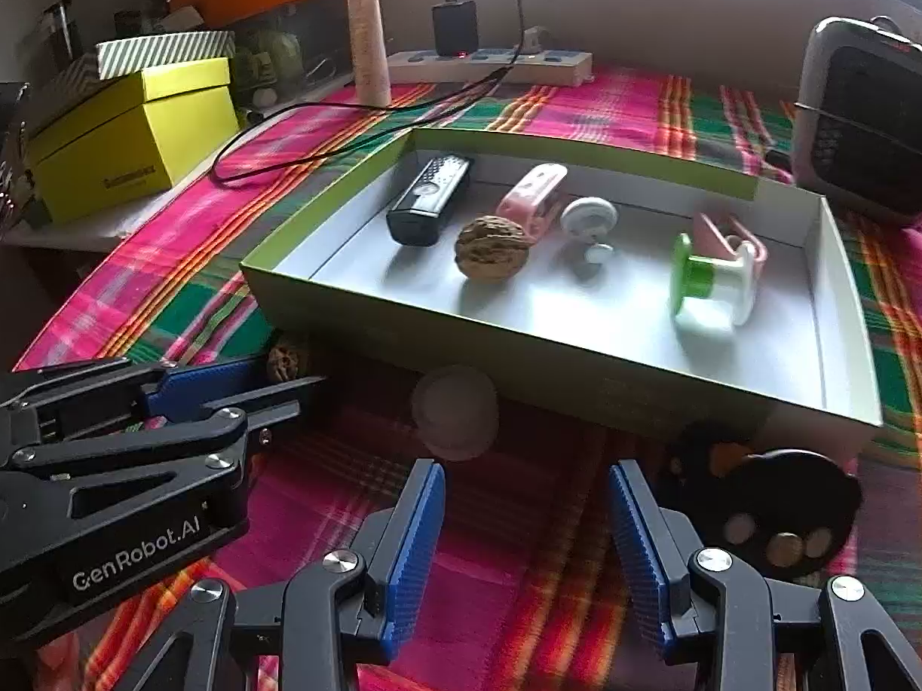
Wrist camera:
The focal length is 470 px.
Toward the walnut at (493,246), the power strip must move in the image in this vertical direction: down.
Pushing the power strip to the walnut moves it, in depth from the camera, closer
